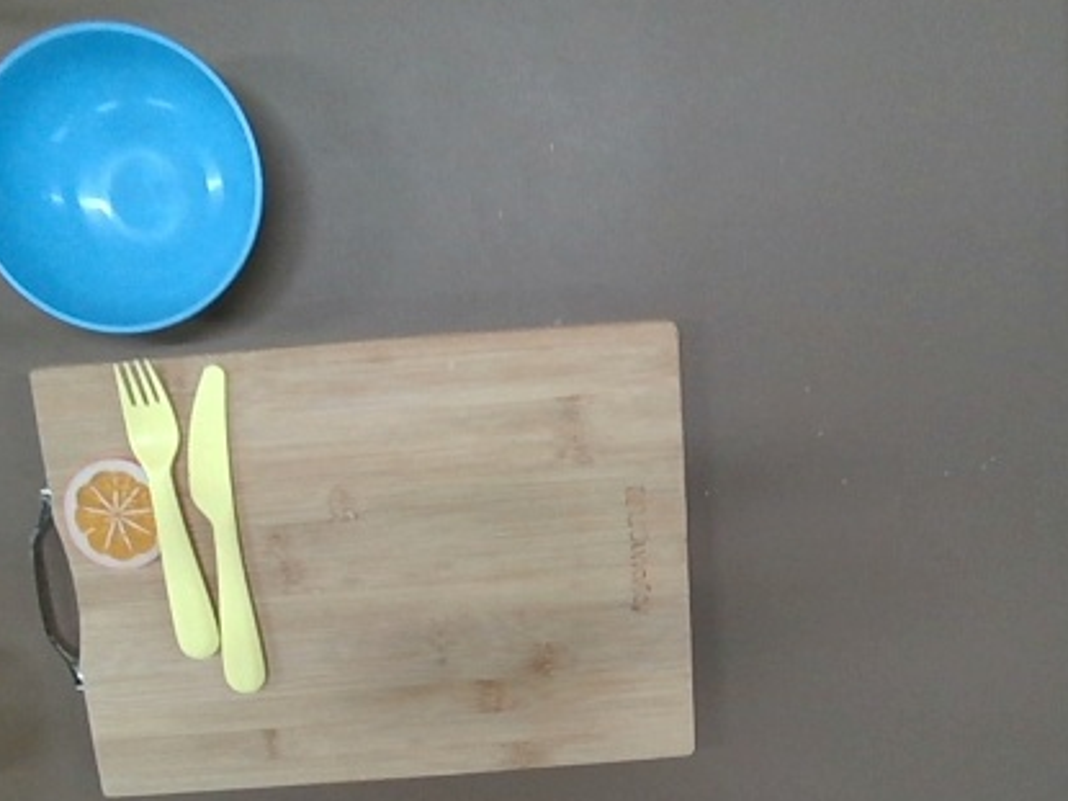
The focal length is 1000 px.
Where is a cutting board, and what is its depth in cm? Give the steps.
Position in the image: (436, 555)
Endpoints: (40, 583), (684, 539)
Span in pixels = √((684 - 40)² + (583 - 539)²) = 646 px
True span ≈ 34.5 cm
Depth = focal length · true span / span in pixels = 1000 · 34.5 / 646 = 53.4 cm
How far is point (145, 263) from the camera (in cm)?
48.6
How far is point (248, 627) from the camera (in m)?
0.525
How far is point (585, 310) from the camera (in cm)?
51.2
